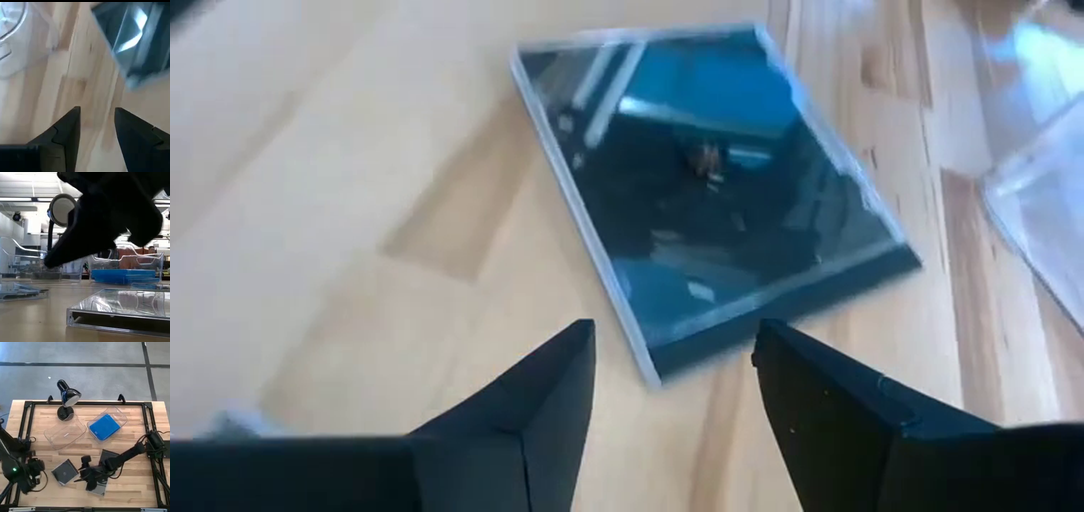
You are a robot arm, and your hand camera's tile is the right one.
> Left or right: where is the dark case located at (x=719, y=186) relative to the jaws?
right
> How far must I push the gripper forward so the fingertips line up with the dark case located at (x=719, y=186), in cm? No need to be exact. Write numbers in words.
nine centimetres
